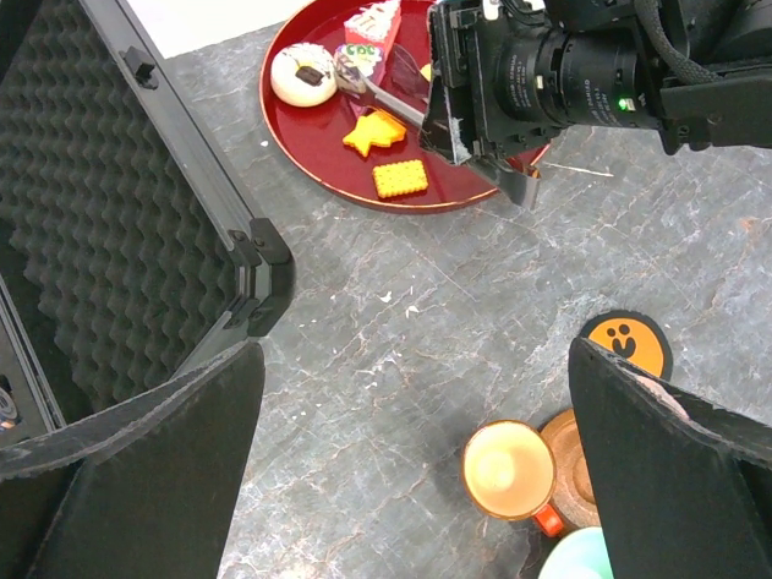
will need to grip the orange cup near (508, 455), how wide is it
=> 0.061 m
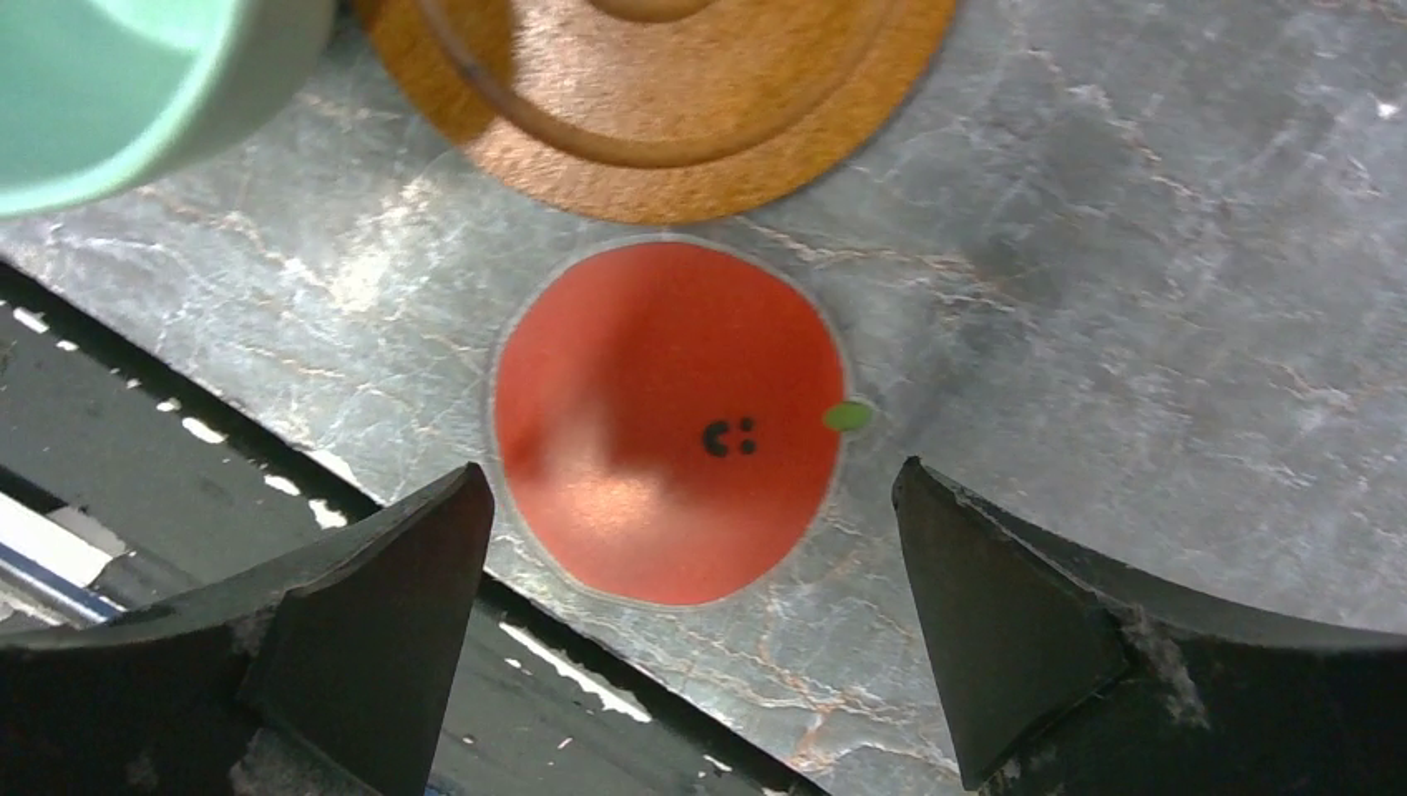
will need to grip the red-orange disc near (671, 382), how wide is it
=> 0.077 m
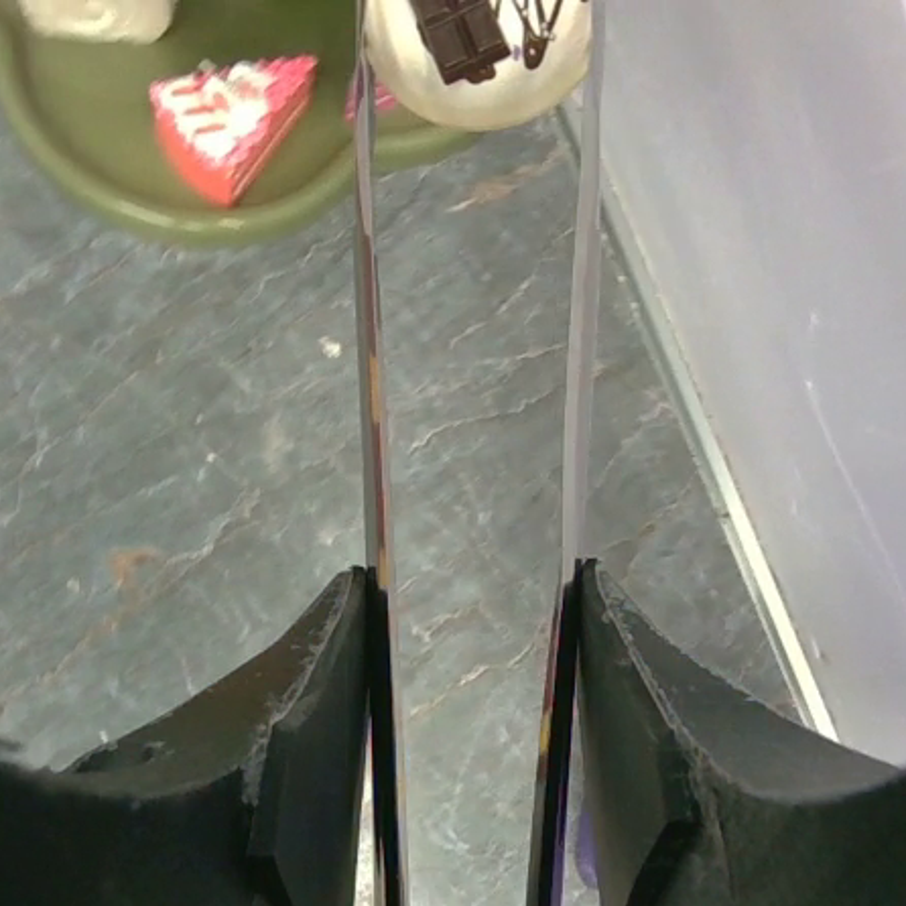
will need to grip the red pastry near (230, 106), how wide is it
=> 0.055 m
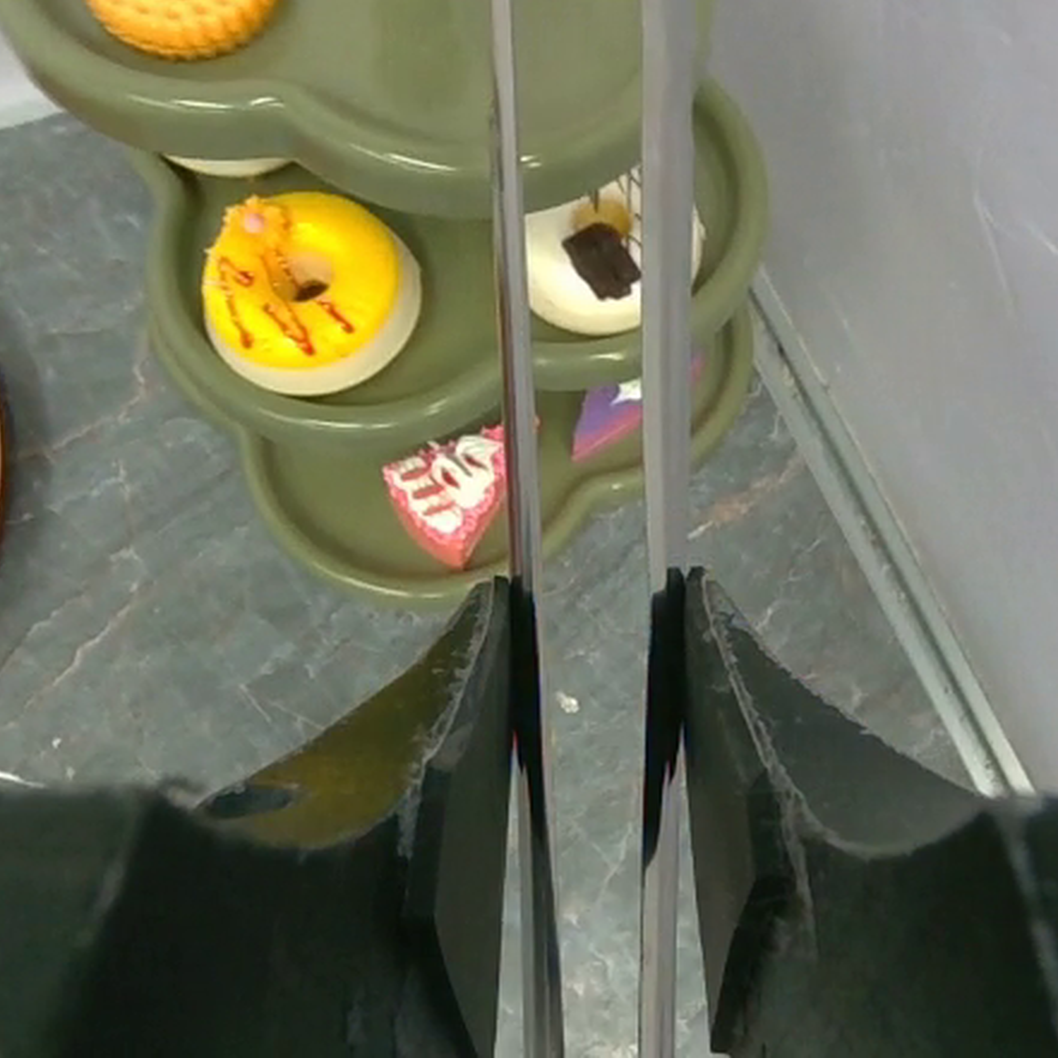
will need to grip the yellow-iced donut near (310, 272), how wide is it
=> 0.066 m
